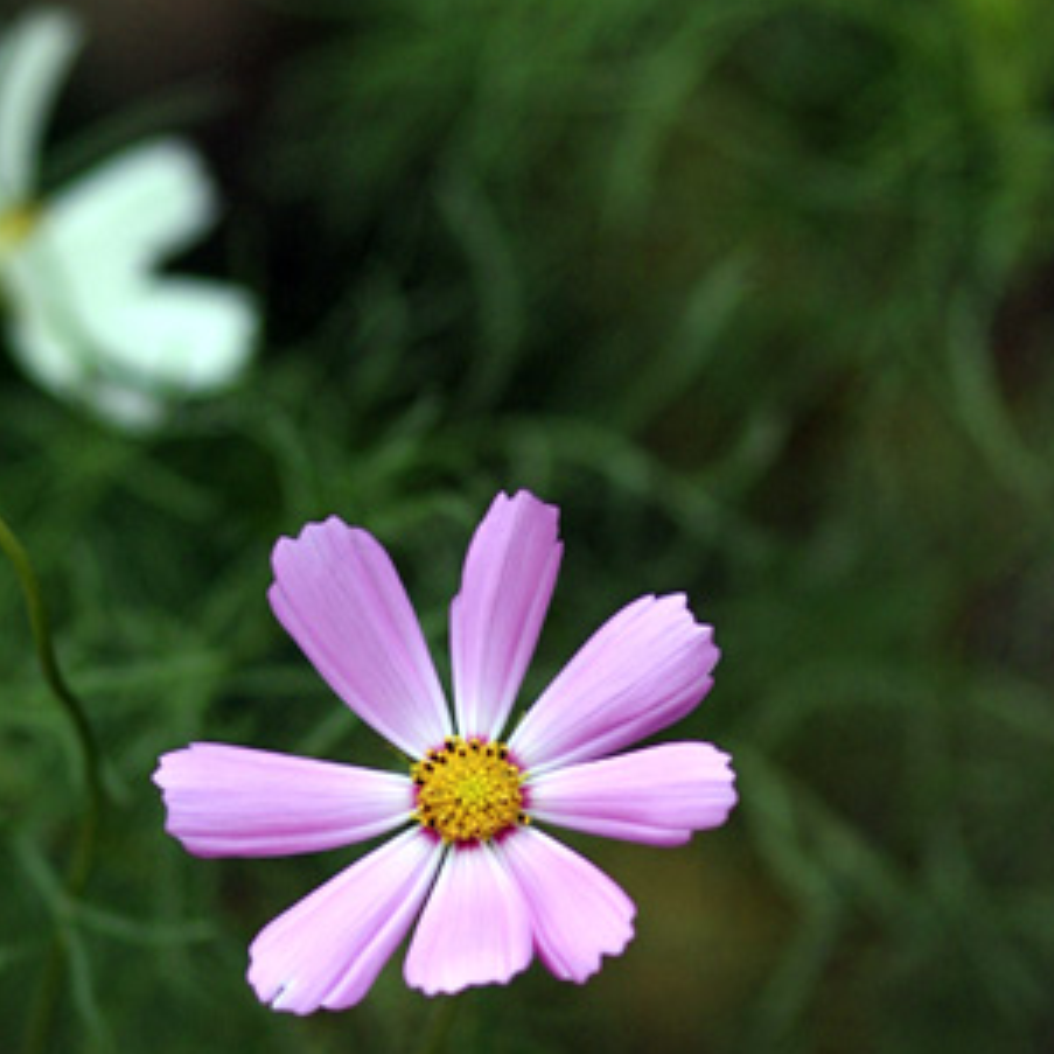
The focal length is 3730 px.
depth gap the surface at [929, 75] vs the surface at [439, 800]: 0.193 m
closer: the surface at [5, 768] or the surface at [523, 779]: the surface at [523, 779]
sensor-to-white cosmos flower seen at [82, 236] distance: 0.585 m
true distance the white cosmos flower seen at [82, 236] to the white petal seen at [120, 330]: 0.021 m
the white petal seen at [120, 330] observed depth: 0.574 m
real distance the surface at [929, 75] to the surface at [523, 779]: 0.234 m
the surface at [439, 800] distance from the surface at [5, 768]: 0.155 m
